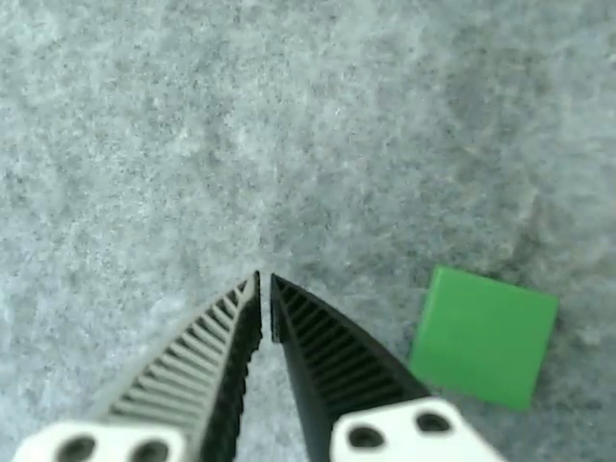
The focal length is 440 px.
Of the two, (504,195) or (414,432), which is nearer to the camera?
(414,432)

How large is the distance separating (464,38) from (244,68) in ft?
0.229

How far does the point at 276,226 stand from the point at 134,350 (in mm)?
68

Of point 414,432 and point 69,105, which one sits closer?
point 414,432

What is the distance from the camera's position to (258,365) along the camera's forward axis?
15.3 cm

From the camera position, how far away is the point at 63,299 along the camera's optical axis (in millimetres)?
158

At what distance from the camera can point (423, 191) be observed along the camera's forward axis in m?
0.143

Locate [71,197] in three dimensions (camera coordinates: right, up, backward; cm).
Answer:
(-8.0, 1.1, -15.4)

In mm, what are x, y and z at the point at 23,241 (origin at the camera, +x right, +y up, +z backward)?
(-99, -4, -158)

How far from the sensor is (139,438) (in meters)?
0.070

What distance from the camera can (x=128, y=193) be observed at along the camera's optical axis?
152 mm

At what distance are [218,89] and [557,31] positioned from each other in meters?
0.107

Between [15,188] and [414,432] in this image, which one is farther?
[15,188]

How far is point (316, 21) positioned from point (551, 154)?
0.280 feet

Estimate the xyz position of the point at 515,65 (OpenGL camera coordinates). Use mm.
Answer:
(67, 51, -136)

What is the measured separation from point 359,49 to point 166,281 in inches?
3.98

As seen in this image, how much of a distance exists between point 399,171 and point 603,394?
0.098 m

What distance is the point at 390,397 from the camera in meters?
0.085

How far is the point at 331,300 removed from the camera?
14.8 centimetres

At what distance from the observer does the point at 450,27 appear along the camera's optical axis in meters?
0.137

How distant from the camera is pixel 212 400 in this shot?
8.2 centimetres
